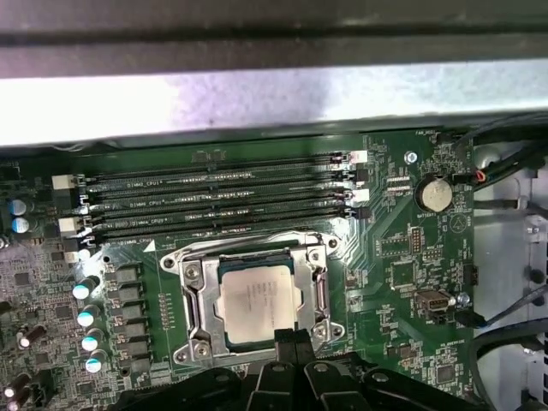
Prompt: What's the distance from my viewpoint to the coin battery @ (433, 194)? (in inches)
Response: roughly 8.0 inches

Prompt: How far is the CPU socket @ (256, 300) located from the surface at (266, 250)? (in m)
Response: roughly 0.029 metres

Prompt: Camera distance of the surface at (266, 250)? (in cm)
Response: roughly 19.1 centimetres

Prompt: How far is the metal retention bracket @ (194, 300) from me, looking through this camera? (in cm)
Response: roughly 18.7 centimetres

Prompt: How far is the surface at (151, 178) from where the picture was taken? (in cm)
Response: roughly 17.9 centimetres

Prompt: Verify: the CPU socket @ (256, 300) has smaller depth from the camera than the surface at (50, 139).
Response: nope

